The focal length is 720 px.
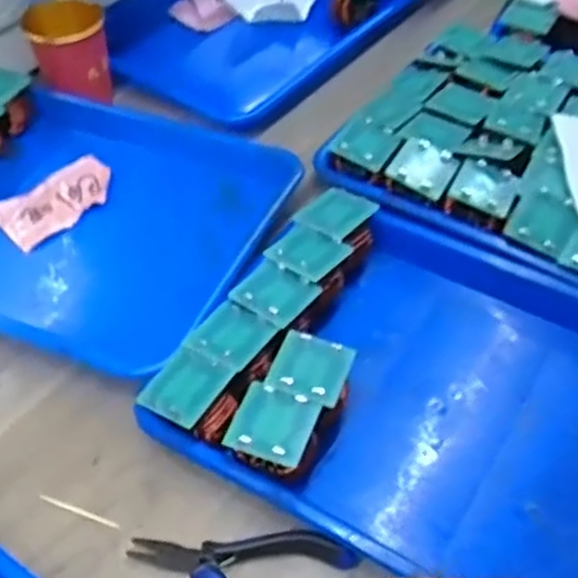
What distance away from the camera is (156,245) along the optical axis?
57.2cm

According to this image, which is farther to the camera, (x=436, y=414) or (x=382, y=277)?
(x=382, y=277)

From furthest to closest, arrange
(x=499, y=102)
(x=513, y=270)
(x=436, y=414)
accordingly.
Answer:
(x=499, y=102)
(x=513, y=270)
(x=436, y=414)

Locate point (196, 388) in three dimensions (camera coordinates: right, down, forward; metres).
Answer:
(-0.055, 0.059, 0.425)

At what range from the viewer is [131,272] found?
553mm

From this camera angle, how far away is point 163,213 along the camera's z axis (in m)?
0.596

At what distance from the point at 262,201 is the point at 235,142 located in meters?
0.094

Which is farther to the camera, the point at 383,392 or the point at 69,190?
the point at 69,190

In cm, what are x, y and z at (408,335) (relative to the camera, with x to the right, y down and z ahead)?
(8.6, 3.4, 52.0)

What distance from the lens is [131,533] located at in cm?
42.4

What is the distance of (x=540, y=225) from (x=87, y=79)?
0.432 m

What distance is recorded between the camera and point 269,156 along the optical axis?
2.013 feet

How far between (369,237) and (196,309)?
0.142 metres

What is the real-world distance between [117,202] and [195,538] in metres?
0.310

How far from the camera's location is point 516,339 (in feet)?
1.670

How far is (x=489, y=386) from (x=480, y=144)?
0.742ft

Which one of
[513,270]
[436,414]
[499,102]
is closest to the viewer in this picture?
[436,414]

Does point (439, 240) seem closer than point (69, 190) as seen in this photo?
Yes

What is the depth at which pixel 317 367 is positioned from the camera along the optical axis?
44.2cm

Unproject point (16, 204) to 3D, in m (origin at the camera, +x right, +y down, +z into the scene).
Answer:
(-0.232, -0.072, 0.622)

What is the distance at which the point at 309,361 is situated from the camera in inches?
17.55

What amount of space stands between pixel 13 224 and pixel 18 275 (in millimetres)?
63

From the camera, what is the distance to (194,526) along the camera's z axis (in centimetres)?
42.3
